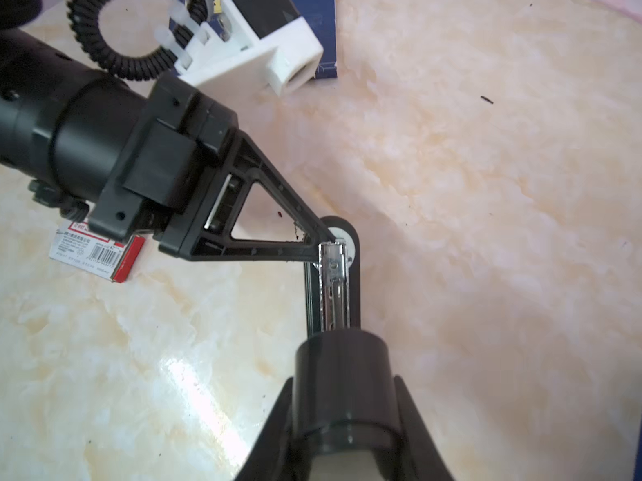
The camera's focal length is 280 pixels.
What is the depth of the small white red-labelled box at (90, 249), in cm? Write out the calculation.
Physical span ≈ 7.5 cm
Opposite edges: (53, 240), (134, 260)
Span in the image = √((134 − 53)² + (260 − 240)²) = 83 px
Distance from the camera = focal length × physical span / span in the image = 280 × 7.5 / 83 = 25.3 cm
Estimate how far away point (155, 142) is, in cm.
10.6
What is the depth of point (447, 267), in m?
0.22
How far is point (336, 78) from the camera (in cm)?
28.4
